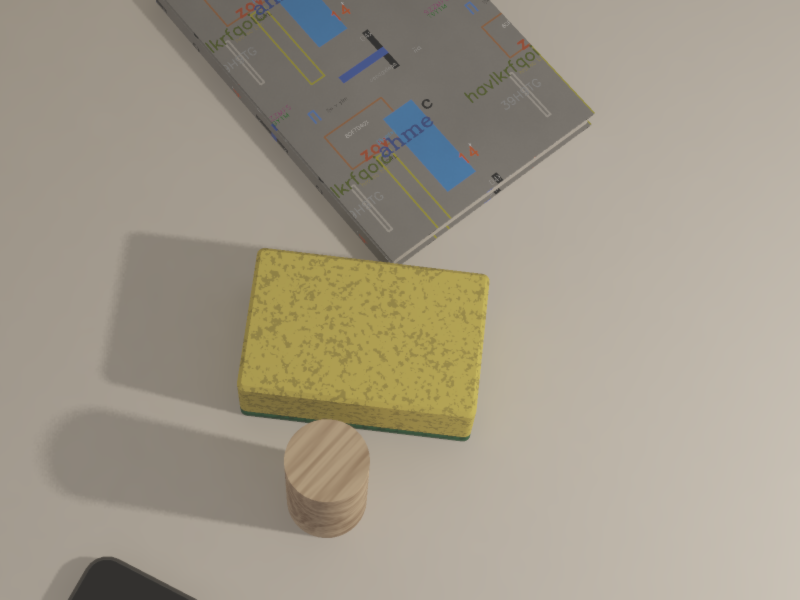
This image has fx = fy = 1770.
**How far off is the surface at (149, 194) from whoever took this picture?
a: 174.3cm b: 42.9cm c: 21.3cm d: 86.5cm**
d: 86.5cm

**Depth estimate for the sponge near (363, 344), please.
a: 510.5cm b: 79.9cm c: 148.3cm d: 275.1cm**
b: 79.9cm

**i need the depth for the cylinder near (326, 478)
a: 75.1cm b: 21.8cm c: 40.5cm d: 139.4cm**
a: 75.1cm

